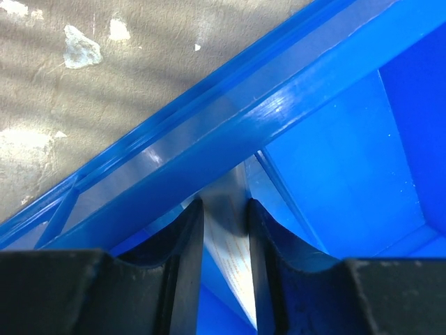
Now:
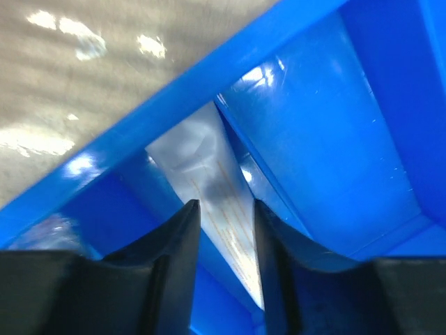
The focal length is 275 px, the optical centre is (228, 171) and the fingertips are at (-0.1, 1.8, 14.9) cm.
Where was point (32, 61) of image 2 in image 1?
[7, 69]
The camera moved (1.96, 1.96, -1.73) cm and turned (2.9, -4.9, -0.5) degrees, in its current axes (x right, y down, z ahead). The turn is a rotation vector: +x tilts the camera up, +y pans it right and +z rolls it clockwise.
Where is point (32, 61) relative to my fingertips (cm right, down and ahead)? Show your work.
In image 1: (7, 69)
Lens distortion: small
Without the rotation = (7, 69) rotated by (-2.9, 4.9, 0.5) degrees = (47, 88)
Disparity in y = 88 - 61 = 27 px
Pixels from centre = 88 - 171 = -83 px
Depth = (focal length * move down - pixels from centre * move ahead) / disparity = (275 * 1.96 - (-83) * (-1.73)) / 27 = (539 - 143.59) / 27 = 395.41 / 27 = 14.6 cm
Right of the camera: about -10.6 cm
Down from the camera: about -5.9 cm
Offset = (right, down, depth) - fingertips = (-10.6, -5.9, 14.6) - (-0.1, 1.8, 14.9) = (-10.5, -7.7, -0.3) cm
Between the fingers? no
